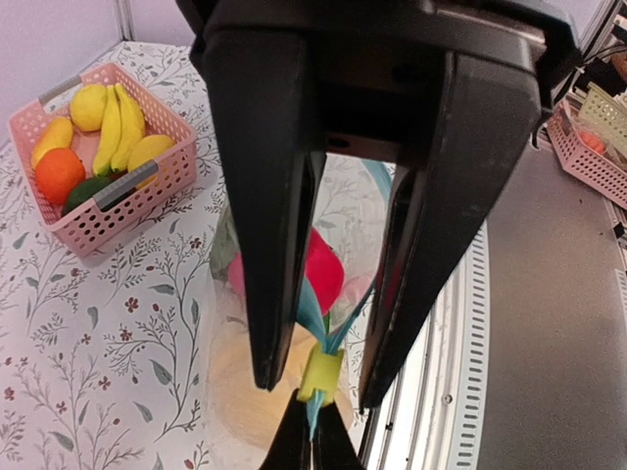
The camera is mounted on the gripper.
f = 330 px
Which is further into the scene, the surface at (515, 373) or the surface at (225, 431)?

The surface at (515, 373)

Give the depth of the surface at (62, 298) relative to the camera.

Approx. 31.4 centimetres

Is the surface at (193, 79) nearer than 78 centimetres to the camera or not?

Yes

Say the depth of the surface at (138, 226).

Approx. 38.2 centimetres

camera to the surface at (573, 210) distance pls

Approx. 51.7 centimetres

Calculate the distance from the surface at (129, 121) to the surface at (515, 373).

Approx. 63.0 centimetres

